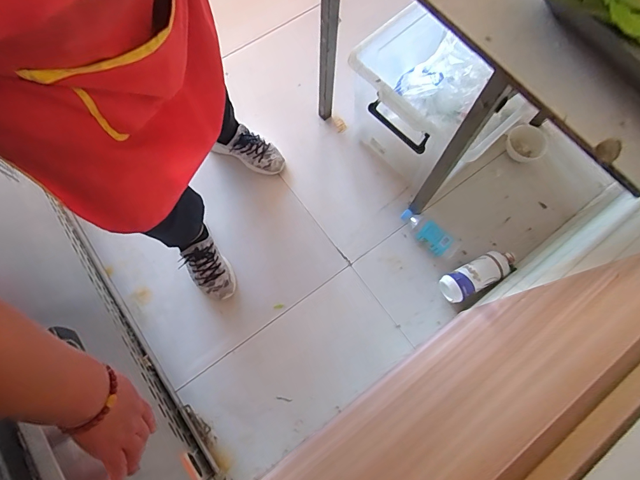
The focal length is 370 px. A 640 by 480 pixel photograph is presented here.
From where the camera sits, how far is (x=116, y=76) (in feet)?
1.511

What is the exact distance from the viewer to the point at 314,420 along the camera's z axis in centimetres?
92.2

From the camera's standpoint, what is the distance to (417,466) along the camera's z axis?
80.8 cm

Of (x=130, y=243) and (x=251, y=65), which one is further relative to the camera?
(x=251, y=65)

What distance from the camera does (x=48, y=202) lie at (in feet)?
2.797

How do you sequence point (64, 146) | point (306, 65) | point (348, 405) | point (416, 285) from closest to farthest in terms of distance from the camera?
point (64, 146), point (348, 405), point (416, 285), point (306, 65)

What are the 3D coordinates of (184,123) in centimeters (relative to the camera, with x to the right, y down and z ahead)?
(-23.6, -20.2, 63.5)

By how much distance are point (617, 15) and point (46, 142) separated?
0.625 meters

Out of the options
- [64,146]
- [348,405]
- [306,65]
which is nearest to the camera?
[64,146]

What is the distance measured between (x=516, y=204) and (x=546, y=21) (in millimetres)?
801

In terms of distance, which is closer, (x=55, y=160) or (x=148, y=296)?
(x=55, y=160)

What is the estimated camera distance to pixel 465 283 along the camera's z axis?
95.2 cm

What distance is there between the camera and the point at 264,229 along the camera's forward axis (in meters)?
1.092

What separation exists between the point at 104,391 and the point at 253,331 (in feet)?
1.999

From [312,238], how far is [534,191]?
2.253ft

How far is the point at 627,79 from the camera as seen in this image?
0.369 metres

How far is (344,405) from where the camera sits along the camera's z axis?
929 millimetres

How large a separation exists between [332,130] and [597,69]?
0.868 m

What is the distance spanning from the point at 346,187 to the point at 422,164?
0.832ft

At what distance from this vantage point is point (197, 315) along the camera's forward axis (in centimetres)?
101.3

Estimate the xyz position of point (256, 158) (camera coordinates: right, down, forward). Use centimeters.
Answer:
(-19.0, -24.7, 110.1)

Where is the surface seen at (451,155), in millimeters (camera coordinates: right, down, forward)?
(274, -177, 758)
